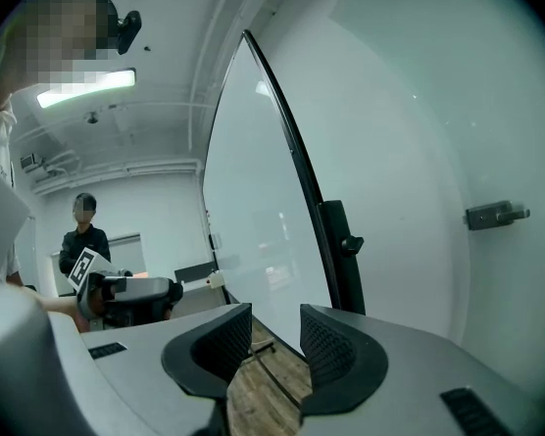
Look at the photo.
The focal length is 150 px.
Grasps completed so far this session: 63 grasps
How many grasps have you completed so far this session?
I have completed 63 grasps so far this session.

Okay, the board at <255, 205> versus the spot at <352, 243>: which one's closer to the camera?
spot at <352, 243>

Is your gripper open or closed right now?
My gripper is open, with a gap between its two fingers.

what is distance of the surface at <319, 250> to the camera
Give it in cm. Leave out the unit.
19.7

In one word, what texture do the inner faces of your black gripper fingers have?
Ridged

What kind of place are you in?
An indoor room with white walls

